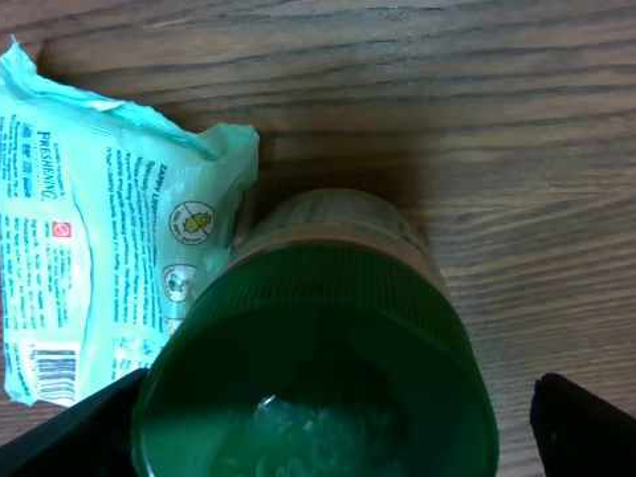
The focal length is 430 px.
<question>How far away is the green-lidded jar @ (316, 378) from the hand's fingertips? (Unit: centimetres)</question>
<answer>~2.9cm</answer>
